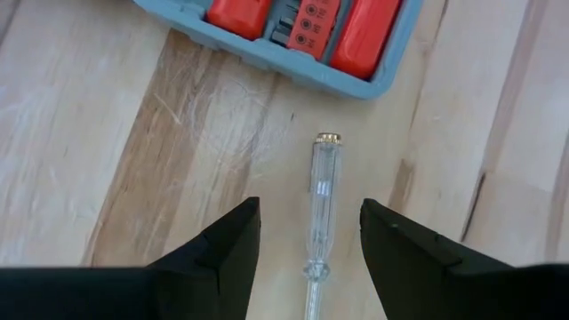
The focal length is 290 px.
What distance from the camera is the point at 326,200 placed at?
14.8cm

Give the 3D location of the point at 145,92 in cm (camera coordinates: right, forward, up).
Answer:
(-7.0, 14.1, 3.5)

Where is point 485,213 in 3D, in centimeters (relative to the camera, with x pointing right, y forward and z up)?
(10.9, 15.6, -2.8)

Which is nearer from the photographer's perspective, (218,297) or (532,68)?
(218,297)

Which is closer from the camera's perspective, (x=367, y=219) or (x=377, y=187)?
(x=367, y=219)

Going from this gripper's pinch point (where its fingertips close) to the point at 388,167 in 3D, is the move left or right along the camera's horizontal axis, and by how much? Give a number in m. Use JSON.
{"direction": "right", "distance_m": 0.043}

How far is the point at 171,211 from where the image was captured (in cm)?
14.0

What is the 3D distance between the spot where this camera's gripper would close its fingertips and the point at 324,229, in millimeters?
41

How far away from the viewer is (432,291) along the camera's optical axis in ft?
0.20

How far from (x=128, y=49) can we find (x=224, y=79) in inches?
1.93

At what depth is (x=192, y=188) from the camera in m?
0.14

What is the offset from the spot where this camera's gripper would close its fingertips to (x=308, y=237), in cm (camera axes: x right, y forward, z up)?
(0.1, 3.6, -1.9)

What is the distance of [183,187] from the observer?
0.14m

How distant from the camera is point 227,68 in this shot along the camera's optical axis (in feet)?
0.48

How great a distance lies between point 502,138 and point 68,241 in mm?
231

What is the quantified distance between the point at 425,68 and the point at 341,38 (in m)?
0.06

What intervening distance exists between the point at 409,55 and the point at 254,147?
9.8cm

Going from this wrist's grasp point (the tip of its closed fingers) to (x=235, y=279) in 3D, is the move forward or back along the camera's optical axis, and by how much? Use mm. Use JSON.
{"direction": "back", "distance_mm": 40}

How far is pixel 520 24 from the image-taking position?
0.537ft

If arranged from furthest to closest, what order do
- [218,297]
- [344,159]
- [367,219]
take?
1. [344,159]
2. [367,219]
3. [218,297]

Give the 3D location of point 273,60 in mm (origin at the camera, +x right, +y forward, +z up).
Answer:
(-6, 124, 44)

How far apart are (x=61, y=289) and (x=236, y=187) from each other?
109mm

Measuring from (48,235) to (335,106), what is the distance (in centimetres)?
15.2

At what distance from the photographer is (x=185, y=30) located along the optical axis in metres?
0.13

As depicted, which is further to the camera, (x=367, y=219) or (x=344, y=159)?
(x=344, y=159)

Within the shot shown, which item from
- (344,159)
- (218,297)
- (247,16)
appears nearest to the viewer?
(218,297)

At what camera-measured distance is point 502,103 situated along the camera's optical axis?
6.31 inches
